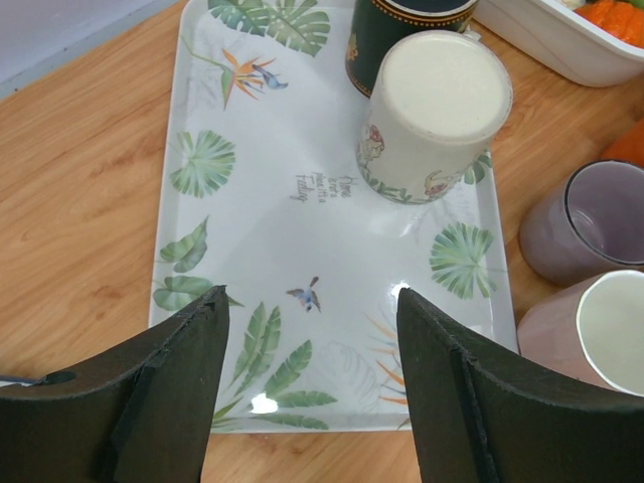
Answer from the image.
Q: For the mug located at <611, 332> to end up at the tray located at <280, 228>, does it shift right or left?
1) right
2) left
A: 2
Q: To be placed on the mug, does the tray located at <280, 228> have to go down or up in the frame?
1) down
2) up
A: 1
